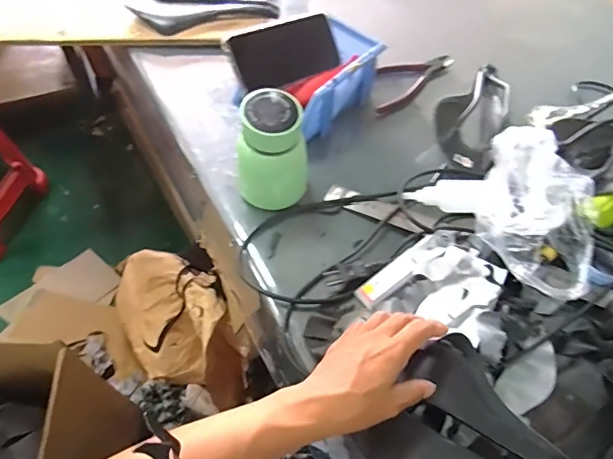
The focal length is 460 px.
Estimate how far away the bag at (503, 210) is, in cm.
50.9
